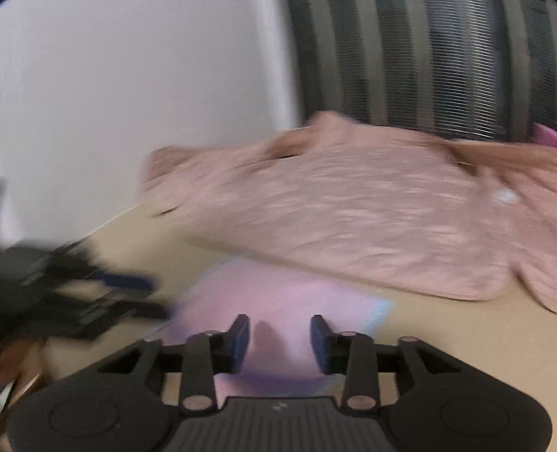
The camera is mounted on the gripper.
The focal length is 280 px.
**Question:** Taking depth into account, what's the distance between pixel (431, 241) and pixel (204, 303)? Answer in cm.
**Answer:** 26.2 centimeters

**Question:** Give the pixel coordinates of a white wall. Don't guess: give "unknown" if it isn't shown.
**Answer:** (132, 78)

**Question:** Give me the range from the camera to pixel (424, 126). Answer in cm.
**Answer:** 65.7 centimeters

